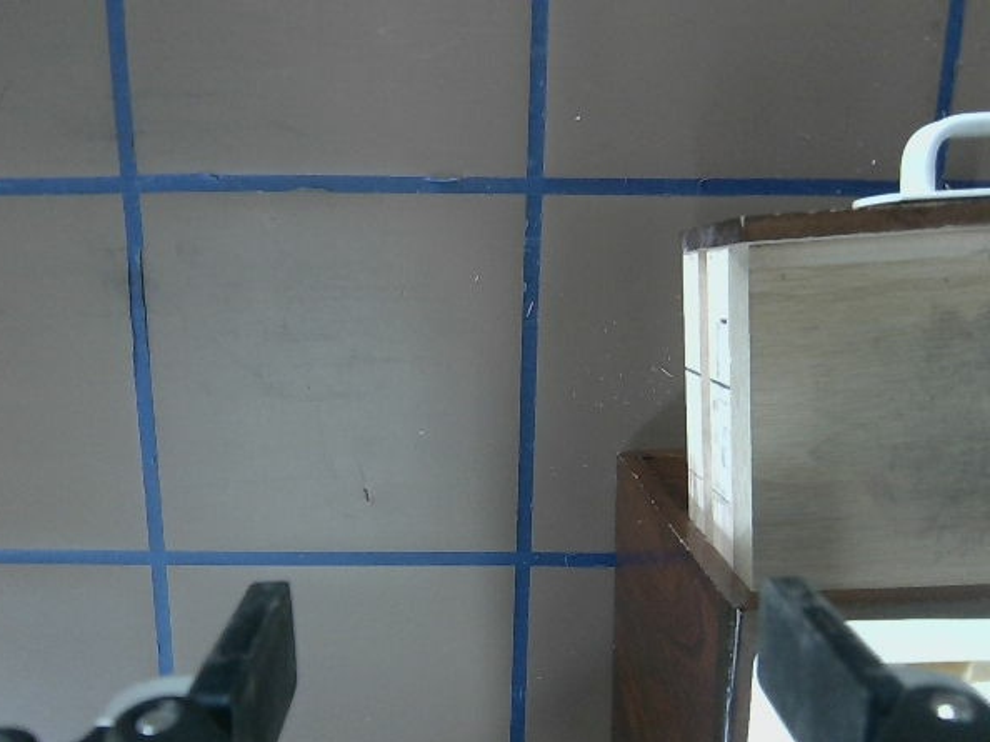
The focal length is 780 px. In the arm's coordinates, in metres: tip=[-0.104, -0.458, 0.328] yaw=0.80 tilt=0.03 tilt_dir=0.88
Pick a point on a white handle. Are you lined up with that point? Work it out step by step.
White handle: at (962, 125)
Where the gripper would land: (485, 352)
Offset right in the image ≈ 0.188 m
Offset up in the image ≈ 0.111 m
Image right, in the arm's axes = (cos(yaw), sin(yaw)) = (cos(0.80), sin(0.80)) = (0.697, 0.717)
Image up, in the arm's axes = (-sin(yaw), cos(yaw)) = (-0.717, 0.697)
Move = offset right · image right + offset up · image up = 0.188 · (0.697, 0.717) + 0.111 · (-0.717, 0.697) = (0.051, 0.212) m
Goal = tip + move = (-0.104, -0.458) + (0.051, 0.212) = (-0.053, -0.246) m
Distance to move = √(0.051² + 0.212²) = 0.218 m
Lined up (within 0.02 m)? 0.218 ≥ 0.02, so no
